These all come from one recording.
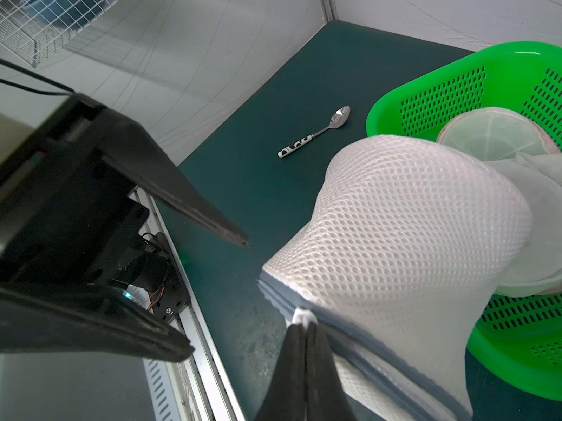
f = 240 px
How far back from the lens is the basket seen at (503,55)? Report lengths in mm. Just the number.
305
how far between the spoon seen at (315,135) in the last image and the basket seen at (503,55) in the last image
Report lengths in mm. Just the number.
327
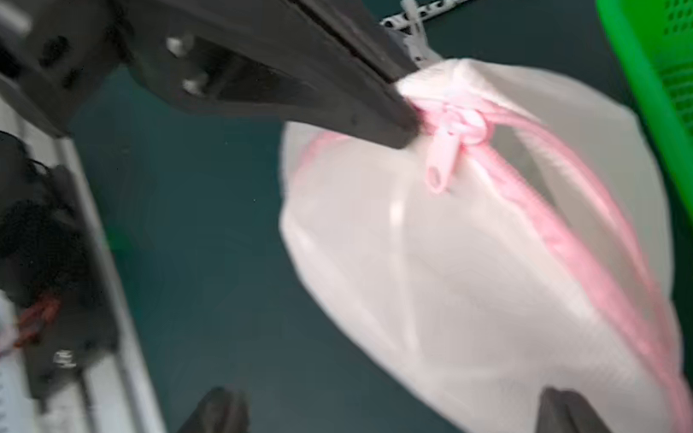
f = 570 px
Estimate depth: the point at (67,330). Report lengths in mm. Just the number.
489
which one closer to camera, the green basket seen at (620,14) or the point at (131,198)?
green basket seen at (620,14)
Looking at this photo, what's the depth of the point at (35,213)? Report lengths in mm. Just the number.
455
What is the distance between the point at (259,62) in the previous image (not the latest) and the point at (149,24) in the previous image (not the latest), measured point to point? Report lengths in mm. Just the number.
267
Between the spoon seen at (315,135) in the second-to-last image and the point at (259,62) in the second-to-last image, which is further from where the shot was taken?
point at (259,62) in the second-to-last image
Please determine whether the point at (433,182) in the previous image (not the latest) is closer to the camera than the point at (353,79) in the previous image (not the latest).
Yes
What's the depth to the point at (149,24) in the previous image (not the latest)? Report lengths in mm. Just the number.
519
